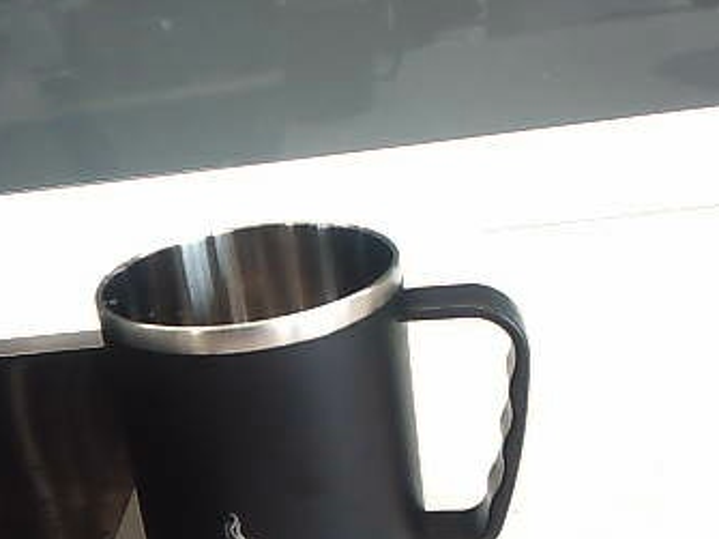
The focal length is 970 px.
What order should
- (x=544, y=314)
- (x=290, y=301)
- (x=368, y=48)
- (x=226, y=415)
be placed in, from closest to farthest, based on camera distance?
(x=226, y=415) → (x=290, y=301) → (x=544, y=314) → (x=368, y=48)

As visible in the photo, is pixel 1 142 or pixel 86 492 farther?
pixel 1 142

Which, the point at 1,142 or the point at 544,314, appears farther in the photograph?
the point at 1,142

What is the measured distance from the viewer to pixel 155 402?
241mm

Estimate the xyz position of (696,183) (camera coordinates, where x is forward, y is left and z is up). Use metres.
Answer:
(0.603, -0.197, 0.050)

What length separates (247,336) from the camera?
0.23 metres

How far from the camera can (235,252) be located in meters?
0.30

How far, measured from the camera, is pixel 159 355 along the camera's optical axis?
9.16 inches

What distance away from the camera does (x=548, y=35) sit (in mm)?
591

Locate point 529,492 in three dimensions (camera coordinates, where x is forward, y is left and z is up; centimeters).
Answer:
(34.5, -5.9, -7.8)

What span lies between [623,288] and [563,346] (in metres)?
0.08

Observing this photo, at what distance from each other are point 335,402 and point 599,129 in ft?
1.31

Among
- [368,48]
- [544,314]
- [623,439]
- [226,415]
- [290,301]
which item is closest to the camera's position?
[226,415]

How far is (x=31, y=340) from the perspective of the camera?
507mm

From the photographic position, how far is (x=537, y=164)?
1.965ft

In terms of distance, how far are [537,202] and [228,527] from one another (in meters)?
0.40

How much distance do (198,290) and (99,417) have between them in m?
0.23

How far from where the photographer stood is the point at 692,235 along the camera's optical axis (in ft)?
1.88

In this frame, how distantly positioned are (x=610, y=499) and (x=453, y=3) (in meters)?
0.34

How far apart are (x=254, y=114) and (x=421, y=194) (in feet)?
0.38

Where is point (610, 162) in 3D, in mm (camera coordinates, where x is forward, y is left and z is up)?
(598, -147, 63)

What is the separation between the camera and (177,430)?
0.787 feet
